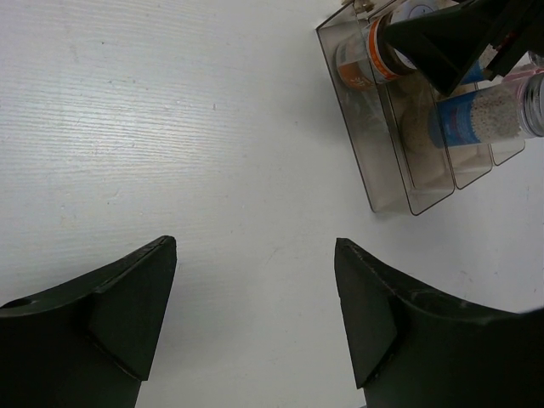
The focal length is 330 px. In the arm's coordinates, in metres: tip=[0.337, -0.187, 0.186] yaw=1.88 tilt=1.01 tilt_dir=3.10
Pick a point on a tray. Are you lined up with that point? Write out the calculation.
Tray: pixel (387, 183)
Where the gripper would land, going straight down: (170, 230)
Offset right in the picture ≈ 0.260 m
Offset up in the picture ≈ 0.055 m
Picture right, in the arm's axes = (cos(yaw), sin(yaw)) = (cos(1.88), sin(1.88)) = (-0.304, 0.953)
Picture up, in the arm's axes = (-sin(yaw), cos(yaw)) = (-0.953, -0.304)
Move = offset right × picture right + offset up × picture up = 0.260 × (-0.304, 0.953) + 0.055 × (-0.953, -0.304) = (-0.131, 0.231) m
Goal = tip + move = (0.337, -0.187) + (-0.131, 0.231) = (0.206, 0.044) m
Length of the move = √((-0.131)² + 0.231²) = 0.266 m
Lined up (within 0.02 m)? 0.266 ≥ 0.02, so no
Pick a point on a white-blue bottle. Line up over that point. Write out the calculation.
White-blue bottle: pixel (484, 115)
Where the gripper would land, going straight down: (170, 230)
Offset right in the picture ≈ 0.283 m
Offset up in the picture ≈ 0.116 m
Picture right, in the arm's axes = (cos(yaw), sin(yaw)) = (cos(1.88), sin(1.88)) = (-0.304, 0.953)
Picture up, in the arm's axes = (-sin(yaw), cos(yaw)) = (-0.953, -0.304)
Move = offset right × picture right + offset up × picture up = 0.283 × (-0.304, 0.953) + 0.116 × (-0.953, -0.304) = (-0.197, 0.234) m
Goal = tip + move = (0.337, -0.187) + (-0.197, 0.234) = (0.140, 0.047) m
Length of the move = √((-0.197)² + 0.234²) = 0.306 m
Lined up before moving (within 0.02 m)? 0.306 ≥ 0.02, so no
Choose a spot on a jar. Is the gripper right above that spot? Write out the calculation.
Jar: pixel (365, 59)
Where the gripper would land, going straight down: (170, 230)
Offset right in the picture ≈ 0.173 m
Offset up in the picture ≈ 0.168 m
Picture right, in the arm's axes = (cos(yaw), sin(yaw)) = (cos(1.88), sin(1.88)) = (-0.304, 0.953)
Picture up, in the arm's axes = (-sin(yaw), cos(yaw)) = (-0.953, -0.304)
Move = offset right × picture right + offset up × picture up = 0.173 × (-0.304, 0.953) + 0.168 × (-0.953, -0.304) = (-0.213, 0.114) m
Goal = tip + move = (0.337, -0.187) + (-0.213, 0.114) = (0.124, -0.073) m
Length of the move = √((-0.213)² + 0.114²) = 0.242 m
Lined up (within 0.02 m)? 0.242 ≥ 0.02, so no
